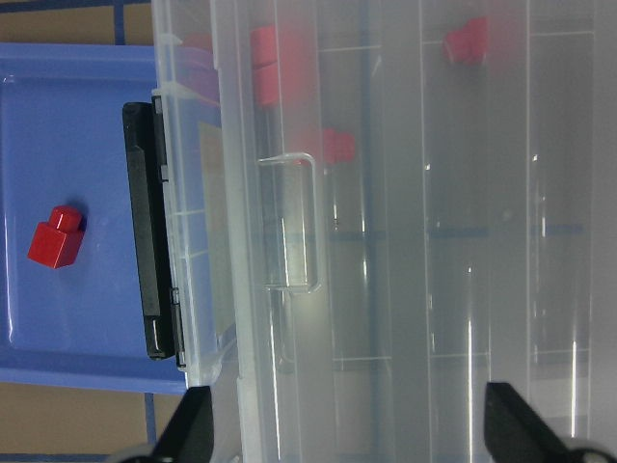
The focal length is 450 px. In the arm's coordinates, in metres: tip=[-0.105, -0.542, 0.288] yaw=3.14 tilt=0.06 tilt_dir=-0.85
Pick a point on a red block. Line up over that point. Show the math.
Red block: at (56, 241)
Spot straight below the gripper: (337, 271)
Error right in the picture ≈ -0.268 m
Error up in the picture ≈ 0.037 m
Picture right, in the arm's axes = (cos(yaw), sin(yaw)) = (cos(3.14), sin(3.14)) = (-1.000, 0.002)
Picture up, in the arm's axes = (-sin(yaw), cos(yaw)) = (-0.002, -1.000)
Move = error right × picture right + error up × picture up = -0.268 × (-1.000, 0.002) + 0.037 × (-0.002, -1.000) = (0.268, -0.038) m
Goal = tip + move = (-0.105, -0.542) + (0.268, -0.038) = (0.163, -0.580) m
Length of the move = √(0.268² + (-0.038)²) = 0.271 m
Already lined up (within 0.02 m)? 0.271 ≥ 0.02, so no
